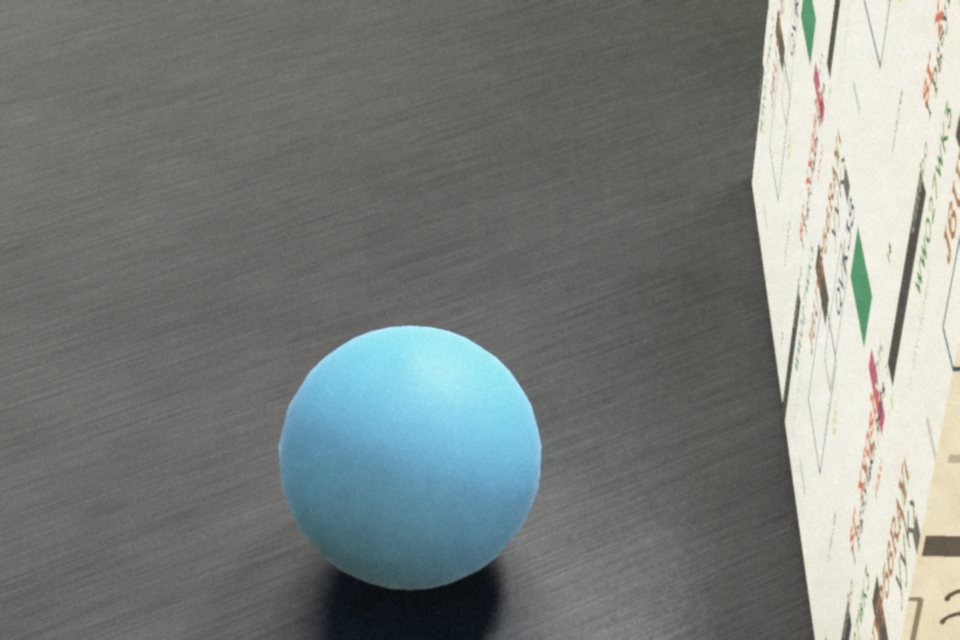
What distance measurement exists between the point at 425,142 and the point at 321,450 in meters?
0.22

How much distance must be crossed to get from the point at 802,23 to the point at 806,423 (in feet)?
0.37

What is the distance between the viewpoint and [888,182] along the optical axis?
1.431 feet

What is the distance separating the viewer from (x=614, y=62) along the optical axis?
74.4 centimetres

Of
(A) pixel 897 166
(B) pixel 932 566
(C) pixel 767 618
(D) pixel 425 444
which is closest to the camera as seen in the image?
(B) pixel 932 566

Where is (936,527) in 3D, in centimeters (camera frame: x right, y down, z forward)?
(8.6, 3.9, 39.3)

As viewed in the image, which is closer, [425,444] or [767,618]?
[425,444]

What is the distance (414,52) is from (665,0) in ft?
0.33

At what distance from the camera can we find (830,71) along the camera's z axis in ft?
1.70

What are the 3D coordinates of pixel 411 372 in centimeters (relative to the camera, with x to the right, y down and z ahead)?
(-1.7, 1.3, 50.4)

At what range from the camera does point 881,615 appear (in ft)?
1.42

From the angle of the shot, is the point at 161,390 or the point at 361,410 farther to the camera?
the point at 161,390

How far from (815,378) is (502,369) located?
3.20 inches

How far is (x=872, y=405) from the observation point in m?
0.45

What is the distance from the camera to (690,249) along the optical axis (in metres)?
0.66

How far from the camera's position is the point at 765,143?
0.65 meters

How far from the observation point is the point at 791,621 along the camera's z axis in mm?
531

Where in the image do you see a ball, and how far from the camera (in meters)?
[410, 457], 0.496 meters
